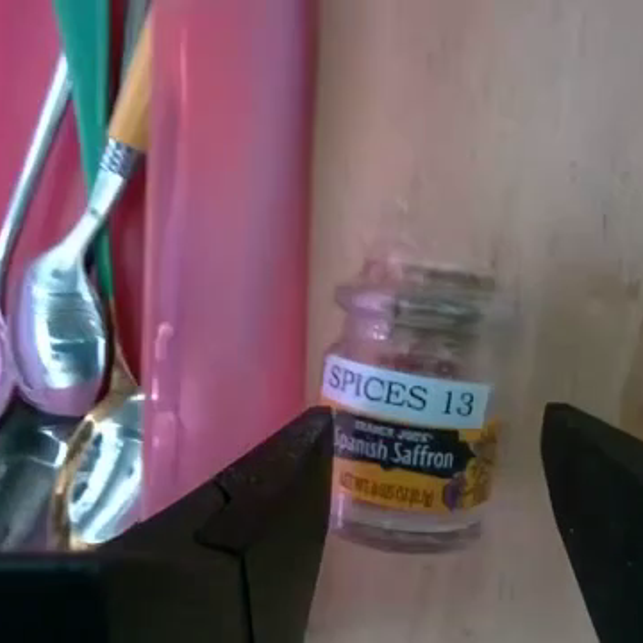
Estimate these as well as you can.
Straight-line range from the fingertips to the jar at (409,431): 6mm.
